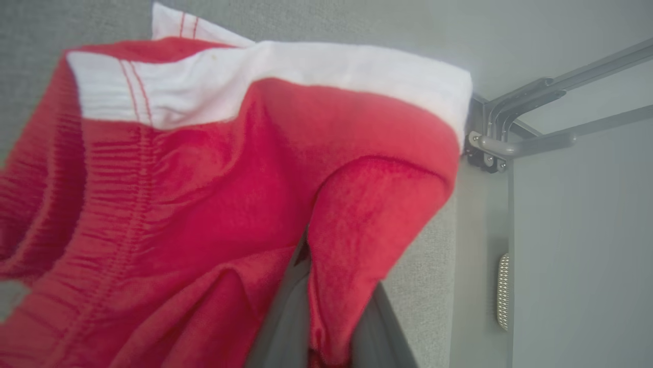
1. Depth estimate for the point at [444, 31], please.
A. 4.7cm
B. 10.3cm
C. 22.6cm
C.
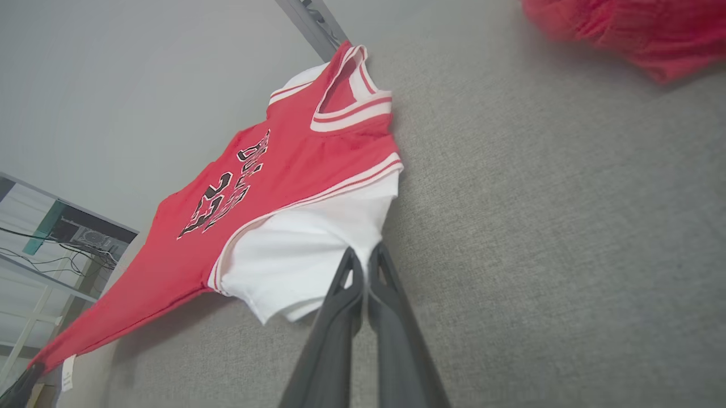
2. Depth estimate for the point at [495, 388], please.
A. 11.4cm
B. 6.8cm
A.
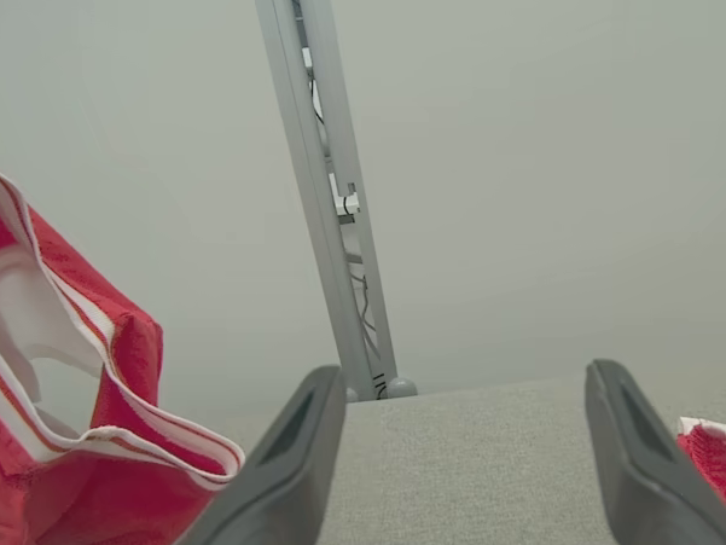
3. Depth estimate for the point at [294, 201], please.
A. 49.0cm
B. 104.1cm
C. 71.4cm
C.
